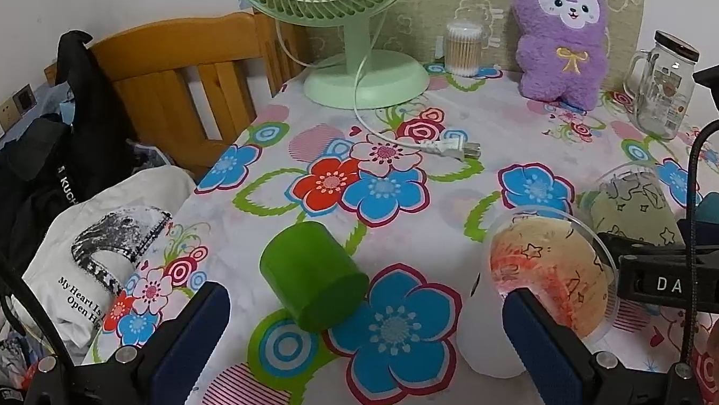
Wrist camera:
Question: Taking image rows numbered from the top, is the row of the purple plush toy minus the row of the green cup positive or negative?
Answer: negative

Question: Along the camera's left-right direction, which way would the green cup have to move to get closer to the cotton swab jar: right or left?
Answer: right

Question: Under the rule 'ignore the green cup unless it is the farther of it and the cotton swab jar from the lens', is the green cup ignored?
Answer: yes

Question: Assuming identical actual sizes, which would cover more pixels: the cotton swab jar or the green cup?
Answer: the green cup

Question: Scanning this photo from bottom to top, which do you reach first, the purple plush toy or the green cup?
Answer: the green cup

Question: If this picture were projected onto a translucent screen, which side would the purple plush toy be on for someone watching from behind it: right or left?
Answer: left

